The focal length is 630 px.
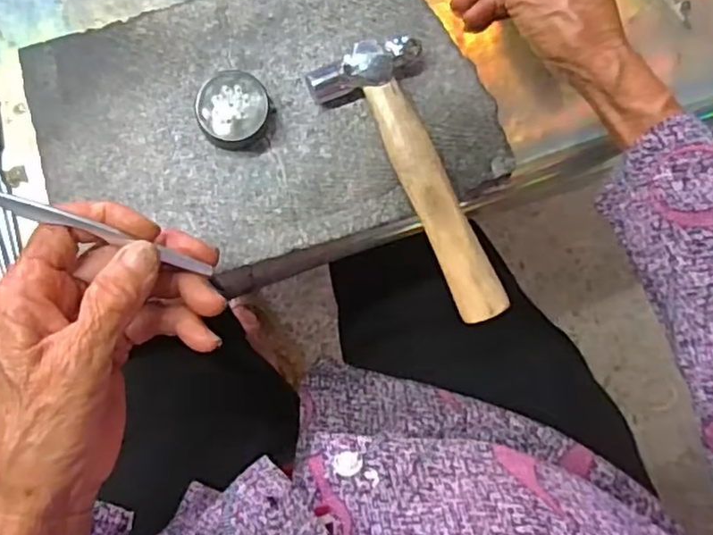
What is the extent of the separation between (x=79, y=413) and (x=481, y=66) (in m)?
0.326

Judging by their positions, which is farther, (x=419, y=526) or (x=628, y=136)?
(x=628, y=136)

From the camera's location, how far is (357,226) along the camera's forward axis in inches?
13.42

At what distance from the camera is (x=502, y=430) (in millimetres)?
394

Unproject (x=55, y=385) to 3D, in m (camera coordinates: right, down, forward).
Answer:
(-0.106, 0.042, 0.215)

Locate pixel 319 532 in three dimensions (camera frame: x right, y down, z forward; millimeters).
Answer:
(-18, 111, 285)

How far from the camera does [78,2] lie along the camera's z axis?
37.7 cm

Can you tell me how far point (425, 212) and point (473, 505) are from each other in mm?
134

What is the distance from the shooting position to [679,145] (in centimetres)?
34.0

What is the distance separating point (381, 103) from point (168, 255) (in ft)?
0.465

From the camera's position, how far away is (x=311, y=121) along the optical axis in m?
0.337

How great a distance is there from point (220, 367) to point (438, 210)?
0.234 m

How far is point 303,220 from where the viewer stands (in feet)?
1.099

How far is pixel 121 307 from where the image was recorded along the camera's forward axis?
23.3 centimetres

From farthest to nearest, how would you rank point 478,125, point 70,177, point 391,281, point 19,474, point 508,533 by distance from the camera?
1. point 391,281
2. point 478,125
3. point 70,177
4. point 508,533
5. point 19,474

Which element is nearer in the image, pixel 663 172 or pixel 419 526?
pixel 419 526

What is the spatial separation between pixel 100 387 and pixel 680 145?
296mm

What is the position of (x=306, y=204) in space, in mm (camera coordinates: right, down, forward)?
(-27, -34, 335)

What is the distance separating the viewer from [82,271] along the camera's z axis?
0.252 meters

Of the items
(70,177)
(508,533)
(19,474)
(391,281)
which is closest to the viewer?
(19,474)

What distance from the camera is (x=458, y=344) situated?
514mm

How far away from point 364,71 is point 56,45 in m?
0.171

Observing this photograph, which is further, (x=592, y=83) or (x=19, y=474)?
(x=592, y=83)
